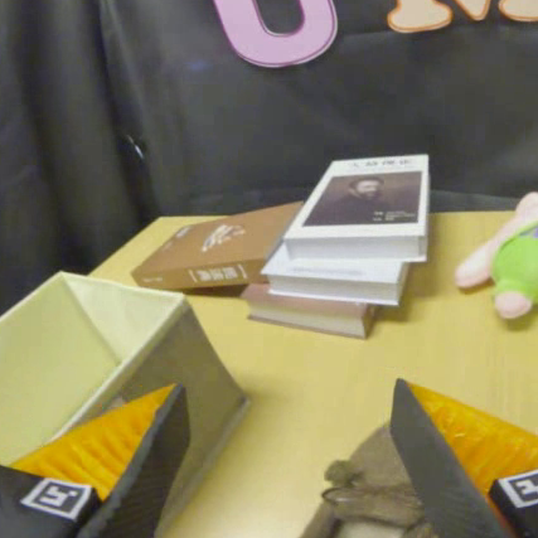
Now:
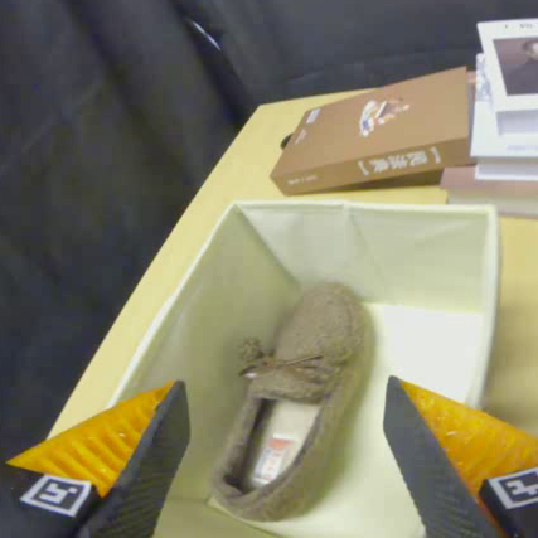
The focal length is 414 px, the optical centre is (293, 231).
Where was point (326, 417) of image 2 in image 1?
hidden
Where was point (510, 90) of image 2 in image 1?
[308, 221]
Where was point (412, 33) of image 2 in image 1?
[299, 166]
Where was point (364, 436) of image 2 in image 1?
hidden
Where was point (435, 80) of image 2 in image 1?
[275, 211]
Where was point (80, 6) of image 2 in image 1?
[36, 99]
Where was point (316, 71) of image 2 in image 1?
[217, 191]
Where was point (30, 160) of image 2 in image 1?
out of view
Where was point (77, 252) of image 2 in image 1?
out of view
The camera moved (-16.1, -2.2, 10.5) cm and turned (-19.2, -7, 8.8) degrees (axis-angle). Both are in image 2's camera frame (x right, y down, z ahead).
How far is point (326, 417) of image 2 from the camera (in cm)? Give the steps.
Same point in image 1: hidden, so can't triangulate
Estimated depth ~ 27.4 cm
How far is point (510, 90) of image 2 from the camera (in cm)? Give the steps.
Same point in image 1: (308, 221)
Lens distortion: too large to triangulate
Estimated depth ~ 36.4 cm
